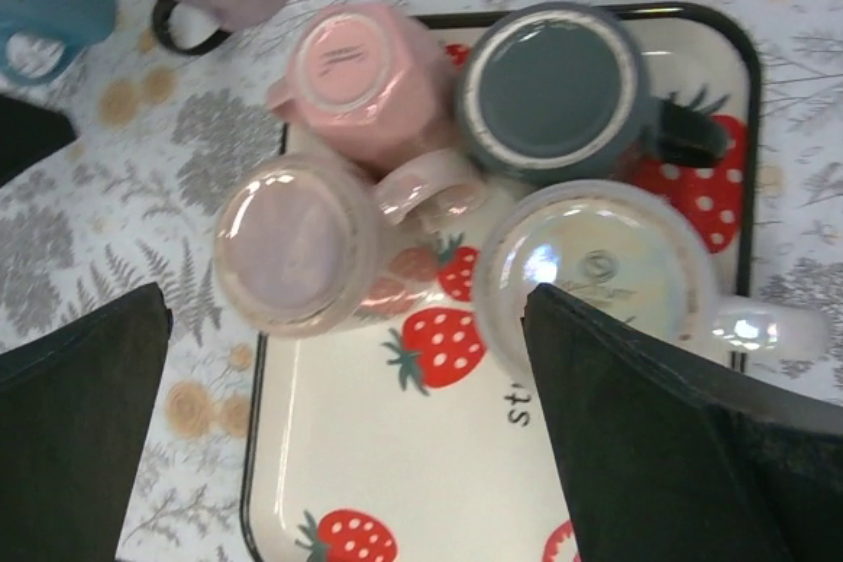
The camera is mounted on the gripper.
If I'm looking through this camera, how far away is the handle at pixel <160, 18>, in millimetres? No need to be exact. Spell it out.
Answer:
three hundred seventy-eight millimetres
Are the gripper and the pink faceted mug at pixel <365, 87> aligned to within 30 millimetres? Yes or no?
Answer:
no
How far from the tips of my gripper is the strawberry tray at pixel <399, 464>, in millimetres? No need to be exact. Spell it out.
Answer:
two hundred fifty-seven millimetres
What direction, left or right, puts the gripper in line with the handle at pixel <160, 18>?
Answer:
left
